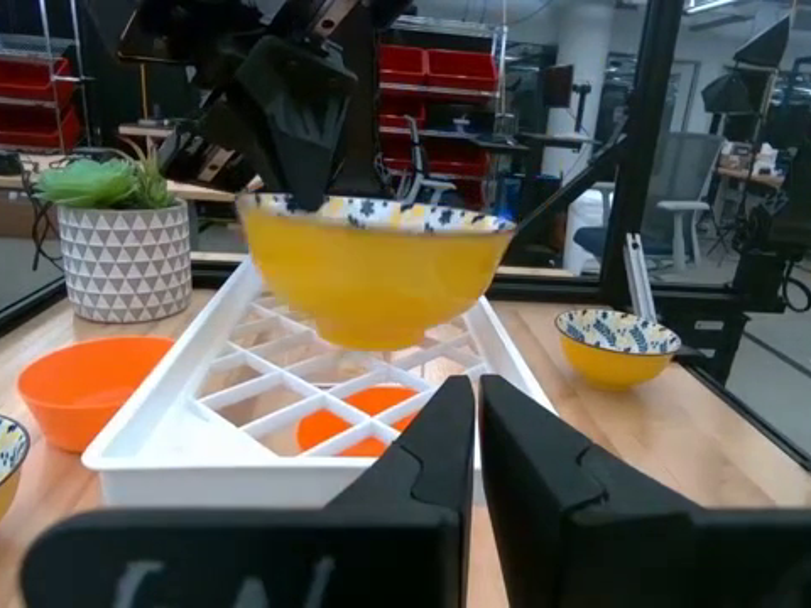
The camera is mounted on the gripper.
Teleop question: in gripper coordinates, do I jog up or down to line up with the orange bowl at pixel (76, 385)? Down
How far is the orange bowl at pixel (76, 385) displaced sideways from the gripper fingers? Left 29 centimetres
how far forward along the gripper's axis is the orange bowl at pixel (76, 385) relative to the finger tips About 29 centimetres
